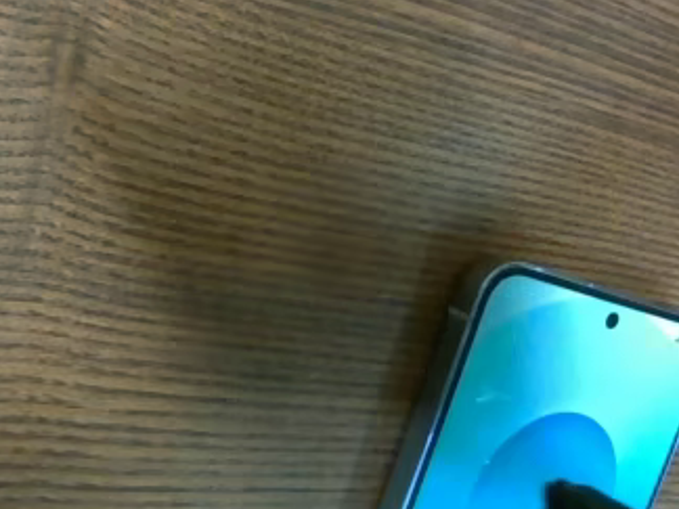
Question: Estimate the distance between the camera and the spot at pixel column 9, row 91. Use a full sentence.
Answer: Along the camera's viewing axis, the spot at pixel column 9, row 91 is 8.9 centimeters out.

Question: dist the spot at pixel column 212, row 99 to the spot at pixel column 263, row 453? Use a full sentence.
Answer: The distance from the spot at pixel column 212, row 99 to the spot at pixel column 263, row 453 is 6.2 centimeters.

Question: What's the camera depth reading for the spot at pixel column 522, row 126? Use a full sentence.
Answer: From where the picture was taken, the spot at pixel column 522, row 126 is about 13.5 centimeters away.

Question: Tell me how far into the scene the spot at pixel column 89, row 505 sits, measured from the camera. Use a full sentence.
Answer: From the lens, the spot at pixel column 89, row 505 is about 10.5 centimeters away.

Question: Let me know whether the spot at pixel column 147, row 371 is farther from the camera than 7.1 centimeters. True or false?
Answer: True.

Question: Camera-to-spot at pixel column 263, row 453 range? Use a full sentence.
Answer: The spot at pixel column 263, row 453 lies at roughly 12.0 centimeters from the camera.

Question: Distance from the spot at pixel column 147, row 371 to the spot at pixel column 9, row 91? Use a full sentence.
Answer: From the spot at pixel column 9, row 91 to the spot at pixel column 147, row 371 it is 4.7 centimeters.

